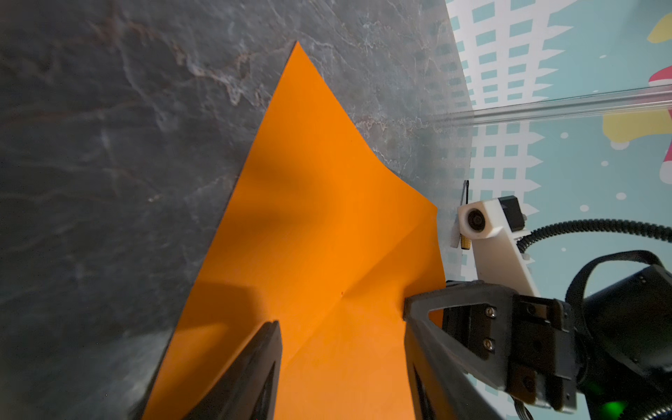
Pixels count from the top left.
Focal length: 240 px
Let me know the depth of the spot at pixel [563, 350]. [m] The z-distance from the camera to the spot at pixel [563, 350] is 0.161 m.
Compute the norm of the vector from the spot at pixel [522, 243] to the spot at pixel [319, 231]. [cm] Measured point to point, the spot at pixel [522, 243] and the spot at pixel [319, 231] are 20.9 cm apart.
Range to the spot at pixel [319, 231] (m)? In camera coordinates, the spot at pixel [319, 231] has a depth of 0.129 m.
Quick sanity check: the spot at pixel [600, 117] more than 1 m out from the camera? No.
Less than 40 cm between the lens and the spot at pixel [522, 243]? Yes.
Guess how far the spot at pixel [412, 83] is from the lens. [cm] The camera sees the spot at pixel [412, 83] at a depth of 23.2 cm.
